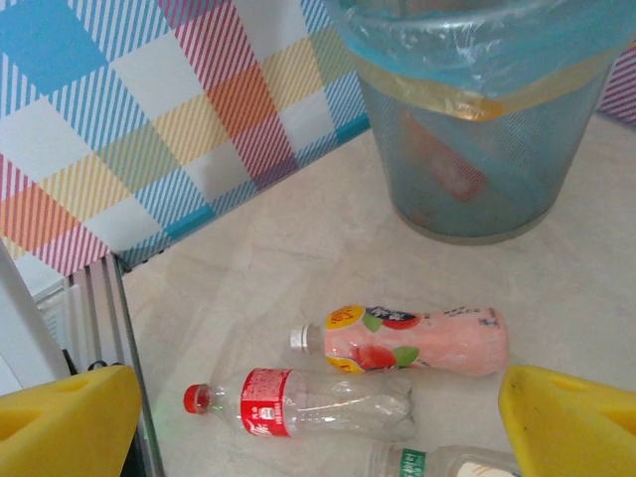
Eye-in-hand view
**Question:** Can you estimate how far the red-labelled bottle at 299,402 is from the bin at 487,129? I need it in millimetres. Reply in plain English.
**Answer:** The direct distance between the bin at 487,129 and the red-labelled bottle at 299,402 works out to 290 mm.

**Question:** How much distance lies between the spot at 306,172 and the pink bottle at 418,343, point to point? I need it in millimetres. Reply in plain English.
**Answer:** In the real scene, the spot at 306,172 and the pink bottle at 418,343 are separated by 358 mm, point to point.

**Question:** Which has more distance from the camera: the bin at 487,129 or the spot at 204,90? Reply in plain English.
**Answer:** Of the spot at 204,90 and the bin at 487,129, the one with the larger depth is the spot at 204,90.

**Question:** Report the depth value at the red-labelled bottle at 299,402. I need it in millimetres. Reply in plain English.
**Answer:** From the viewpoint of this photo, the red-labelled bottle at 299,402 is 361 mm away.

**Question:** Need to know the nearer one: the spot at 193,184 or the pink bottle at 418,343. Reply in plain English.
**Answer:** Looking at the spot at 193,184 and the pink bottle at 418,343, what sits nearer the lens is the pink bottle at 418,343.

